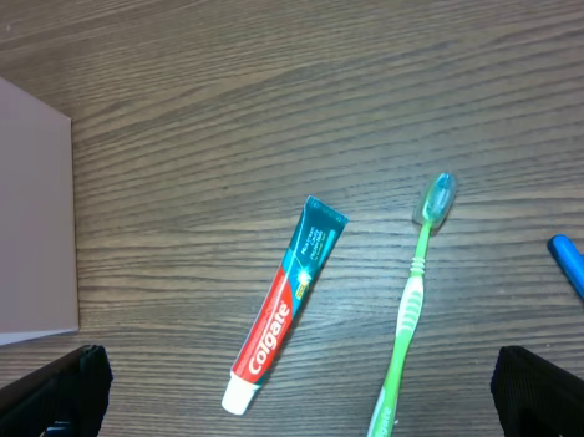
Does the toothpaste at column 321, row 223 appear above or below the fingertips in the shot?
The toothpaste at column 321, row 223 appears above the fingertips in the shot.

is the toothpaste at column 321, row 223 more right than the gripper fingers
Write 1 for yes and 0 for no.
1

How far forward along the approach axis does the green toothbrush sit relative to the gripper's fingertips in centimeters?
16 centimeters ahead.

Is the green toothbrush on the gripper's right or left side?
Right, judging by the image.

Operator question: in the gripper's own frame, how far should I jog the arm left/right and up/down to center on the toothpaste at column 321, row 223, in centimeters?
Move the gripper 2 centimeters right and 4 centimeters down.

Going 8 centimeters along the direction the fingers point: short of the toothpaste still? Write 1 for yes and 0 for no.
1

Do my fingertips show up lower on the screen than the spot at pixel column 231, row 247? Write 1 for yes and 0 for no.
1.

